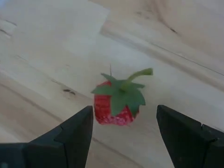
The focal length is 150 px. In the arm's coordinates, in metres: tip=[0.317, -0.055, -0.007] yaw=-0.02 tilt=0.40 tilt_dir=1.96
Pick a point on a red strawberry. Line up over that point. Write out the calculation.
Red strawberry: at (117, 100)
Going straight down, the gripper lands at: (126, 111)
Error right in the image: about -0.003 m
Error up in the image: about 0.010 m
Image right, in the arm's axes = (cos(yaw), sin(yaw)) = (cos(-0.02), sin(-0.02)) = (1.000, -0.020)
Image up, in the arm's axes = (-sin(yaw), cos(yaw)) = (0.020, 1.000)
Move = error right * image right + error up * image up = -0.003 * (1.000, -0.020) + 0.010 * (0.020, 1.000) = (-0.003, 0.010) m
Target = tip + move = (0.317, -0.055) + (-0.003, 0.010) = (0.314, -0.045) m
Length of the move = sqrt((-0.003)^2 + 0.010^2) = 0.010 m
Already lined up (within 0.02 m)? 0.010 < 0.02, so yes
